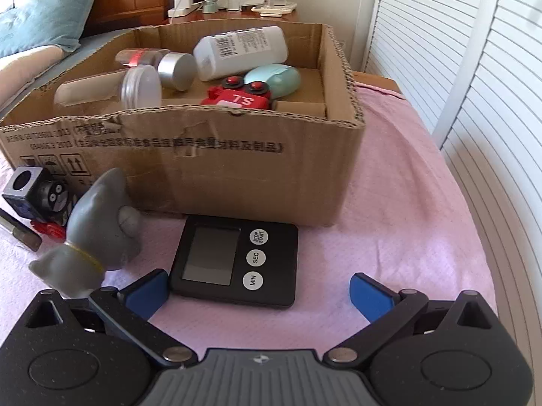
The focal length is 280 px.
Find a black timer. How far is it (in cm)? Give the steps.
Position in the image: (227, 260)
Endpoints: (176, 255), (296, 266)
Apparent span = √((296 - 176)² + (266 - 255)²) = 121 px
Physical span ≈ 6.8 cm
Depth = focal length · physical span / apparent span = 280 · 6.8 / 121 = 15.7 cm
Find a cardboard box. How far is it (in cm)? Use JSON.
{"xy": [267, 165], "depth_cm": 13.2}
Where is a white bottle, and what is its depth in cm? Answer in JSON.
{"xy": [221, 55], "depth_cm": 23.0}
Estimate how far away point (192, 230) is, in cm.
16.2
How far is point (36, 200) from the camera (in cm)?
13.3
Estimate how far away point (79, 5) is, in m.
0.637
